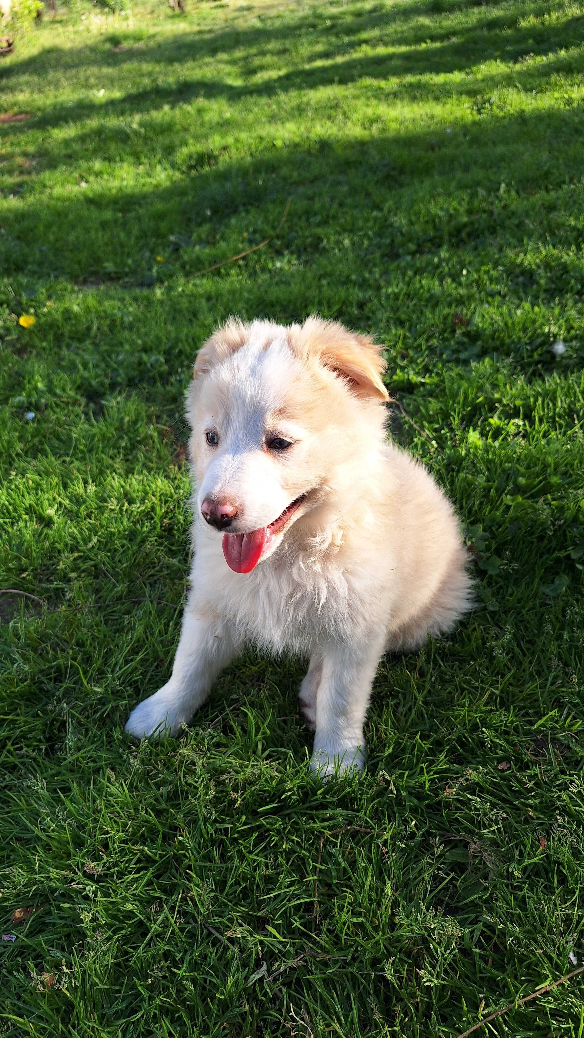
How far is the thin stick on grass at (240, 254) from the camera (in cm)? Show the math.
Endpoints: (196, 275), (290, 200)
Actual size ≈ 17.4 cm
Size in pixels = √((290 - 196)² + (275 - 200)²) = 120 px
Focal length ≈ 1000 px
Depth = focal length × actual size / size in pixels = 1000 × 17.4 / 120 = 145.0 cm
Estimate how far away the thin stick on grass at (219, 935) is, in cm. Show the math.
Endpoints: (201, 920), (233, 949)
Actual size ≈ 2.8 cm
Size in pixels = √((233 - 201)² + (949 - 920)²) = 43 px
Depth = focal length × actual size / size in pixels = 1000 × 2.8 / 43 = 65.1 cm
